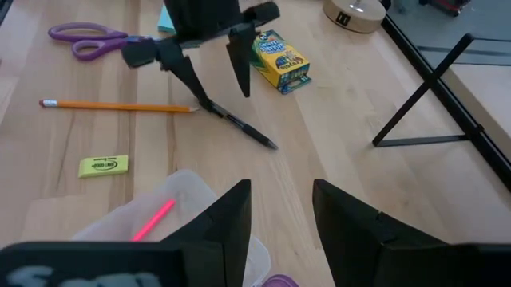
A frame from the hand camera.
Query: If the robot collected items in top-down order as shown in the photo, which of the pink pen at pixel x=165, y=208 or the black pen at pixel x=222, y=112 would be collected earlier?
Result: the black pen
Query: With a gradient filter shading the lower part of the frame, which of the black pen at pixel x=222, y=112 or the pink pen at pixel x=165, y=208 receives heavier shading?
Result: the pink pen
Query: Tapping the pink pen at pixel x=165, y=208 on its right edge sends it which way, toward the centre or away from the centre of the image?
Result: away from the centre
